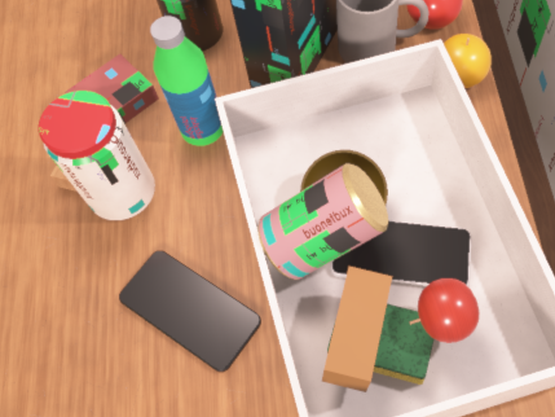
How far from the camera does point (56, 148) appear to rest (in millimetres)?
645

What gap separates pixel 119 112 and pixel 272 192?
0.21m

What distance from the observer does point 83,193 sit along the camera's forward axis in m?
0.72

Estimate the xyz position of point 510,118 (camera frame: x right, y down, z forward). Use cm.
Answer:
(53.4, -20.6, 151.3)

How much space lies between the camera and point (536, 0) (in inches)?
54.28

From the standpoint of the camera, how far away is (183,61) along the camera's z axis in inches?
26.96

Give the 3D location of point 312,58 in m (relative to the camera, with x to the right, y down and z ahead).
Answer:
(0.042, -0.180, 0.812)

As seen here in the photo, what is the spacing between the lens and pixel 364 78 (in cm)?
76.2

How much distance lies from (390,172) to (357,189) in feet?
0.50

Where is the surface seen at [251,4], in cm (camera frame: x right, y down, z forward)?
(-2.6, -20.6, 68.8)

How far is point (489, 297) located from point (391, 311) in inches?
4.34

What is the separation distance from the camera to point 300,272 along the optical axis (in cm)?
65.6

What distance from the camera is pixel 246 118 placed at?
30.47 inches

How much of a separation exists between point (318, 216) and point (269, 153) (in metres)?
0.19

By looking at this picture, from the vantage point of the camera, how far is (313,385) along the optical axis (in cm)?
66.1

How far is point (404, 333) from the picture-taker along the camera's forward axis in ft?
2.11
